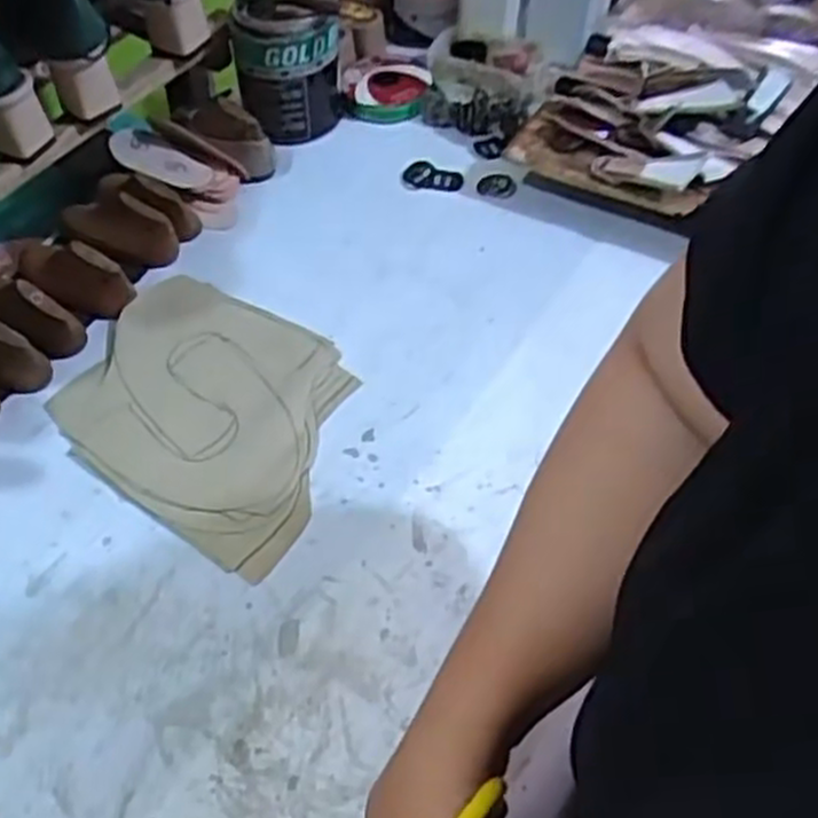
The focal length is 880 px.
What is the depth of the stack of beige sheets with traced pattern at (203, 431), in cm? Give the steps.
Edge pixels: (76, 376), (297, 539)
Actual span ~ 23.3 cm
Span in pixels = sqrt((297 - 76)**2 + (539 - 376)**2) = 275 px
Depth = focal length * actual span / span in pixels = 880 * 23.3 / 275 = 74.6 cm
